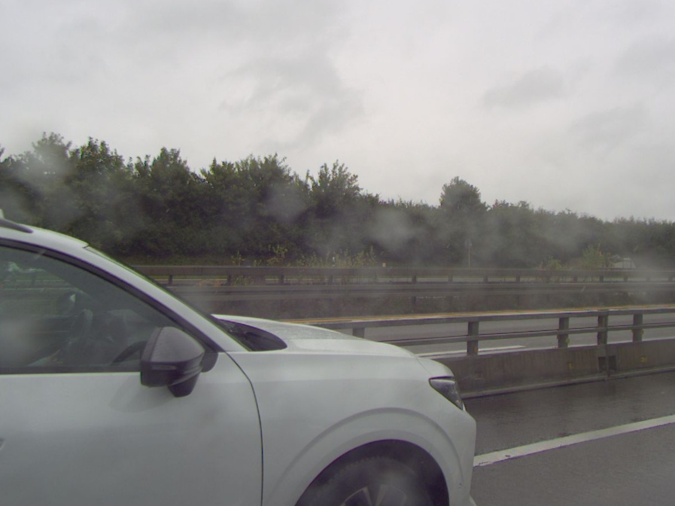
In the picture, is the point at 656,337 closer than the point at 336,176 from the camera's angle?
Yes

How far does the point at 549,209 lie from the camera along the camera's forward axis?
60507 mm

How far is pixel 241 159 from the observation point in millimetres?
41662

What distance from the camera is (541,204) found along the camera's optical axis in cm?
6218

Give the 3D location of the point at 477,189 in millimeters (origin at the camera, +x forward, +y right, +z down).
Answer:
(53019, 12404, -5430)

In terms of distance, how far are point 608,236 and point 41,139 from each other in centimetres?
5355

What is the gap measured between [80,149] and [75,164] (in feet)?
6.65

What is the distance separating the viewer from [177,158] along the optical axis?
38.9 meters

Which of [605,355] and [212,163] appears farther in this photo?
[212,163]

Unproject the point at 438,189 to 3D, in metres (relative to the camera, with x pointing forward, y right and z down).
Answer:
(52.95, 8.99, -5.48)

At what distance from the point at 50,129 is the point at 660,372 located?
3539 centimetres

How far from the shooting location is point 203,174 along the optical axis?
40.8 m

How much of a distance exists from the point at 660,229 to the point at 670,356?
66653mm

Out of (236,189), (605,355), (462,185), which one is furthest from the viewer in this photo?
(462,185)

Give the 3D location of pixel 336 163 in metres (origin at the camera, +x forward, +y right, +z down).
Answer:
(46.38, -0.15, -6.77)

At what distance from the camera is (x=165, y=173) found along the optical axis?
3750 cm

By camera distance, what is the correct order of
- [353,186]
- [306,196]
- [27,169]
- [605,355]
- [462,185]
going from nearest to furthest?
[605,355], [27,169], [306,196], [353,186], [462,185]

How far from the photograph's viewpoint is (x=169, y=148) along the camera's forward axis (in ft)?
128

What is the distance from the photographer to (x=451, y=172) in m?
53.4

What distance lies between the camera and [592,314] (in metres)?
7.40

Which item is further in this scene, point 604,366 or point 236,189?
point 236,189

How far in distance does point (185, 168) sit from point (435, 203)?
24209 mm

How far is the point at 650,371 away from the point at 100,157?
34364 mm
